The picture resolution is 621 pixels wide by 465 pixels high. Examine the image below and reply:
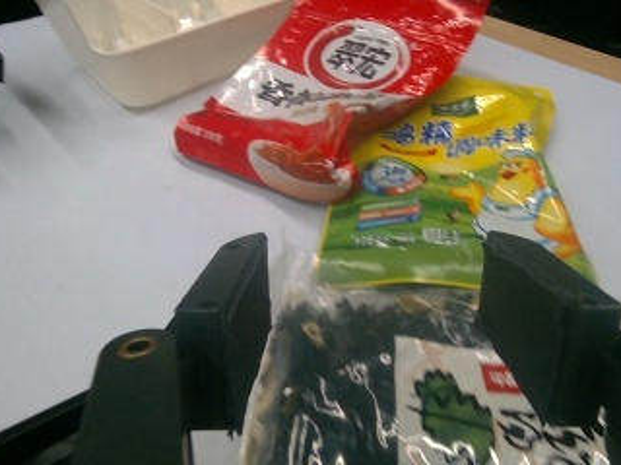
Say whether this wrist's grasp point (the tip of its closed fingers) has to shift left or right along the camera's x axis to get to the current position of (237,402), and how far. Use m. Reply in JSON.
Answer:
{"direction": "left", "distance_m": 0.029}

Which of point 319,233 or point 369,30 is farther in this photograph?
point 369,30

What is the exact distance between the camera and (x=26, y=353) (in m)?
0.210

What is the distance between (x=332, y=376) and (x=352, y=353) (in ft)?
0.040

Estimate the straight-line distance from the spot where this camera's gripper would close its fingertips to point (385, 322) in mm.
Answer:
72

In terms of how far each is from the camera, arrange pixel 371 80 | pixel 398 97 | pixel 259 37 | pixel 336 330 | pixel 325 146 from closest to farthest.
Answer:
pixel 336 330 < pixel 325 146 < pixel 398 97 < pixel 371 80 < pixel 259 37

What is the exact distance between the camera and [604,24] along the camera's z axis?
4.499 feet

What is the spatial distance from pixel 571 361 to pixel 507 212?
0.169 metres

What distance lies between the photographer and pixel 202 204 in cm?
27.1

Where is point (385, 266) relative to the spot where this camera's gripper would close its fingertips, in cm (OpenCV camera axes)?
(2.1, 1.0, 9.6)

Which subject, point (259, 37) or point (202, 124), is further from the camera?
point (259, 37)

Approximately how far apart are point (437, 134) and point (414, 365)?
0.180m

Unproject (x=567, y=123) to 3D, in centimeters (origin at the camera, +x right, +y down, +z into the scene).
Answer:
(19.5, -8.3, 30.6)

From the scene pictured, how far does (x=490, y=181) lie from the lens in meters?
0.242

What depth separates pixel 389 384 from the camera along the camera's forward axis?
0.505 feet

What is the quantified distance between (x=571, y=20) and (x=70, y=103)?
1.750 m

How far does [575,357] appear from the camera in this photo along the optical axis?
6.7 cm

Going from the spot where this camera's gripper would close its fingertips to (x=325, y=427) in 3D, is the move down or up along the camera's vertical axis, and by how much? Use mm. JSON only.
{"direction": "down", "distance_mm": 62}

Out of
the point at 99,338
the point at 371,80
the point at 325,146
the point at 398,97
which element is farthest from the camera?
the point at 371,80

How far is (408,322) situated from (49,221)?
22.7 cm

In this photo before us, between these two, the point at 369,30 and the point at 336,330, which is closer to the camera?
the point at 336,330

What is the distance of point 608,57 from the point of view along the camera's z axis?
41.0 cm

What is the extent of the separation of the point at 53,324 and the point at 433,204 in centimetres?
20.6

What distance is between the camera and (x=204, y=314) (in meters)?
0.069

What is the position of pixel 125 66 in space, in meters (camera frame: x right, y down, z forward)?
(-0.133, -0.120, 0.312)

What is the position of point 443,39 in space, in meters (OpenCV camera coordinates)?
(0.098, -0.143, 0.304)

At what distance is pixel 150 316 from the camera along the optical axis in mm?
219
